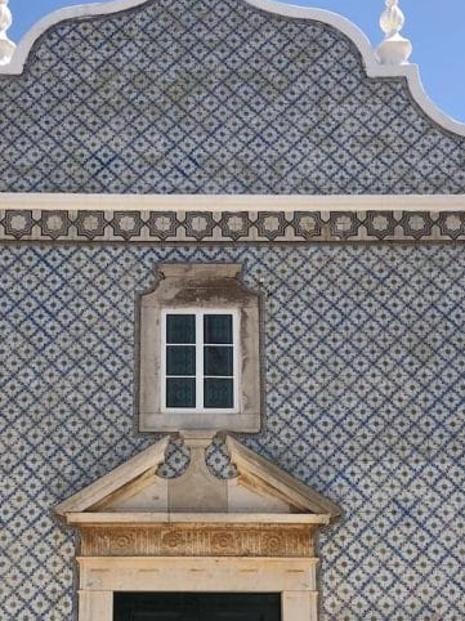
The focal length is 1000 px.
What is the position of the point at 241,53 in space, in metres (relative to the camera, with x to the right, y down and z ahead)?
(0.08, -2.65, 10.63)

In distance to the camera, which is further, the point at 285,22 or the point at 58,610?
the point at 285,22

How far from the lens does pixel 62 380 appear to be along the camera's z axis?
9361 millimetres

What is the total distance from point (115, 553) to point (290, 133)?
453cm

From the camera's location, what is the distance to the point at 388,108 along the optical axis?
34.5 ft

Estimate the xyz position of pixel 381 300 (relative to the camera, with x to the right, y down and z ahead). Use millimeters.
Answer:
(1435, -87, 9817)

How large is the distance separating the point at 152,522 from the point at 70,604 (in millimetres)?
1038

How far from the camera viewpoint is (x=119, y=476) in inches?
349

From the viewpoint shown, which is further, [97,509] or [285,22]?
[285,22]

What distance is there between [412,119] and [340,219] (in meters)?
1.37

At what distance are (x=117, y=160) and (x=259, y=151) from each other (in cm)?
142

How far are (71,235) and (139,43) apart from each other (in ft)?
7.47

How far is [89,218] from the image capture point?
9.88 meters

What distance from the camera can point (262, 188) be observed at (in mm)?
10098

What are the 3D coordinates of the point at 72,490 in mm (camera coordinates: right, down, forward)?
(-1453, 1633, 8986)

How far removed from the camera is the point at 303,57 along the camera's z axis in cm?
1066

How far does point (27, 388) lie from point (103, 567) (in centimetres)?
183

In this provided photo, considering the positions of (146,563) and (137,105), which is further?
(137,105)

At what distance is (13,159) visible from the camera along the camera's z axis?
397 inches

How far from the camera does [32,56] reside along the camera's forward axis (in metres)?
10.5

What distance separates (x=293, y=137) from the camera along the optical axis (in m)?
10.3
